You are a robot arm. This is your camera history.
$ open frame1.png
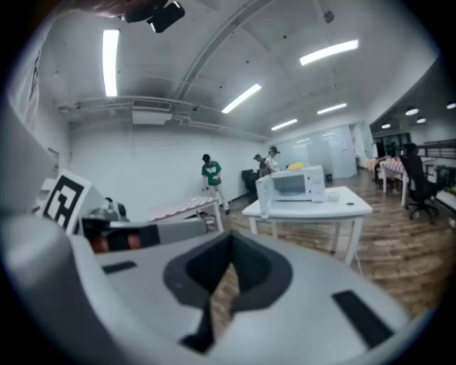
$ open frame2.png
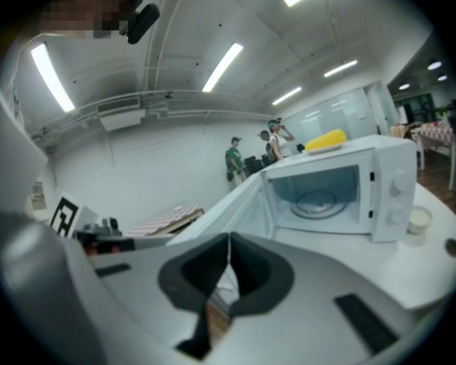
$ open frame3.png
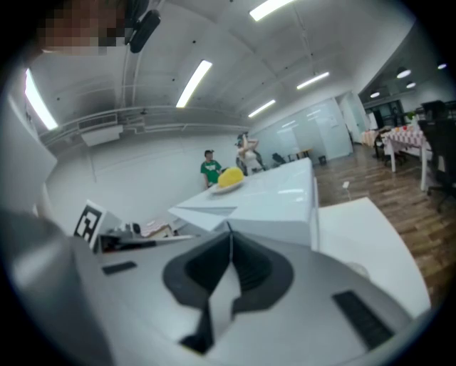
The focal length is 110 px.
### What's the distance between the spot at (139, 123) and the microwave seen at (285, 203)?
10.6 feet

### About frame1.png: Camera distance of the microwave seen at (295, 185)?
3.2 feet

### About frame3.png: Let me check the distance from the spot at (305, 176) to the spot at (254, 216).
0.4 feet

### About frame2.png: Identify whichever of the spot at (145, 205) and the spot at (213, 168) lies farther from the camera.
the spot at (213, 168)

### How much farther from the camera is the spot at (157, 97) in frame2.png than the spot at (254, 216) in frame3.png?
6.5 feet

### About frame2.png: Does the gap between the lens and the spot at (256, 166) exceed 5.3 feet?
yes

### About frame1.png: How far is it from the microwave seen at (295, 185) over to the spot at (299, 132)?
17.9 feet

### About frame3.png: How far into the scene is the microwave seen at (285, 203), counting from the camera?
0.4 feet

